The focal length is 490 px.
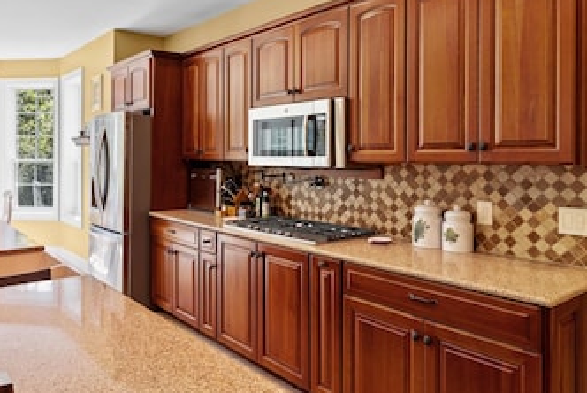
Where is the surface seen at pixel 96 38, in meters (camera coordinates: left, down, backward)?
(2.21, -1.77, -5.22)

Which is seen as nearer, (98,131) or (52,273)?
(52,273)

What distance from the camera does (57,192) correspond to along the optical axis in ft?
20.6

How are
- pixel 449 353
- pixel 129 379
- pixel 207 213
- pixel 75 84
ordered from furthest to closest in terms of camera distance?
1. pixel 75 84
2. pixel 207 213
3. pixel 449 353
4. pixel 129 379

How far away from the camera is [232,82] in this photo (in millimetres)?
3827

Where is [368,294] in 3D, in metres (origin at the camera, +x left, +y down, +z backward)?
(-0.35, 0.46, -2.45)

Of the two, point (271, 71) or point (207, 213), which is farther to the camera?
point (207, 213)

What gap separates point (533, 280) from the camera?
2102 millimetres

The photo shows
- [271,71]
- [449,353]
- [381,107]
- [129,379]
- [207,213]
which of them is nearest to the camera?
[129,379]

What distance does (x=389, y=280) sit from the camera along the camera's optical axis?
7.69ft

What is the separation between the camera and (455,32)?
2401 mm

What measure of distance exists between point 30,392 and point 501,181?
7.49 ft

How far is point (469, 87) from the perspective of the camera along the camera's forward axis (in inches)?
93.1

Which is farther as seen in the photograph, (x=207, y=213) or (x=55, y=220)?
(x=55, y=220)

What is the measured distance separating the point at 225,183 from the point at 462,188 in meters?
2.14

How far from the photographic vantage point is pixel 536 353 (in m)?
1.92

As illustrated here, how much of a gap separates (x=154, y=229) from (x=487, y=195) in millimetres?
2777

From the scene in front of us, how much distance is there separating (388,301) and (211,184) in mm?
2498

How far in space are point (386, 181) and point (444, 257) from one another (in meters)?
0.73

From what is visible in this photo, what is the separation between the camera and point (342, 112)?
2.93 m

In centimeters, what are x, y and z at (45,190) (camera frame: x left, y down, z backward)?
(336, -9, -637)

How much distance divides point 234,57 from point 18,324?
278 cm

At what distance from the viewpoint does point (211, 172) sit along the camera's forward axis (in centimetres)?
450
